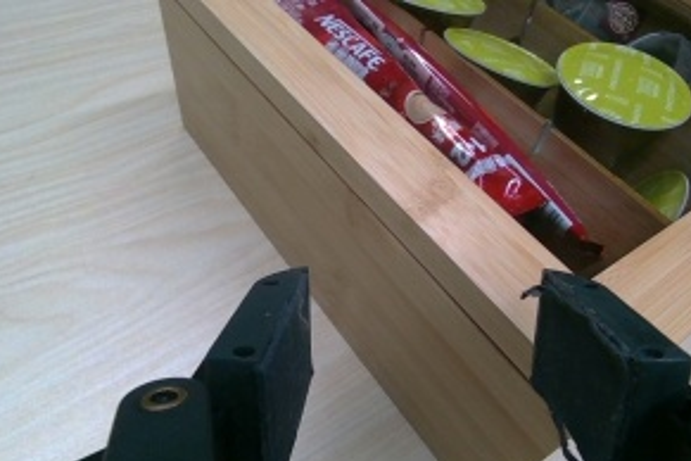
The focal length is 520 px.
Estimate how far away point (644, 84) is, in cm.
19.5
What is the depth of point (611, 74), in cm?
19.6
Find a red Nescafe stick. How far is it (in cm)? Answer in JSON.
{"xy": [440, 86], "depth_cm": 19.1}
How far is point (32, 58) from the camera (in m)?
0.284
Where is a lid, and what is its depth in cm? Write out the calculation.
Pixel: (620, 84)
Endpoints: (563, 55), (686, 116)
Size in the image = √((686 - 563)² + (116 - 55)²) = 137 px
Real size ≈ 5.2 cm
Distance = focal length · real size / size in the image = 520 · 5.2 / 137 = 19.7 cm
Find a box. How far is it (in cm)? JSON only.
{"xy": [369, 212], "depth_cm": 14.7}
